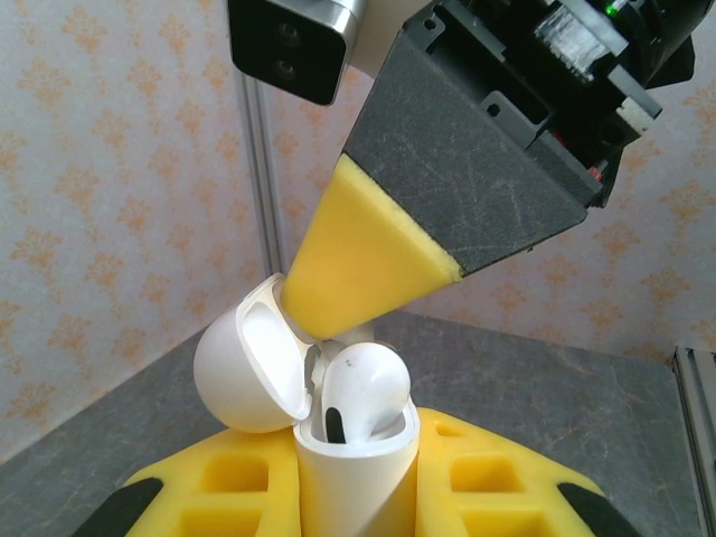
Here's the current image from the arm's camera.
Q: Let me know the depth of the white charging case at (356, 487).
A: 6.5 cm
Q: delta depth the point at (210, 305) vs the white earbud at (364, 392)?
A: 75.3 cm
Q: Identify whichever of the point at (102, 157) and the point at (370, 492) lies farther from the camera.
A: the point at (102, 157)
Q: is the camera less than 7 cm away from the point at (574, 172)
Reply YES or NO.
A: NO
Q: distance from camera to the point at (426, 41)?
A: 9.8 cm
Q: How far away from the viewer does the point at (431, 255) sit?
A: 8.7 cm
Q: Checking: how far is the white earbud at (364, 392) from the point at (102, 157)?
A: 65.9 cm
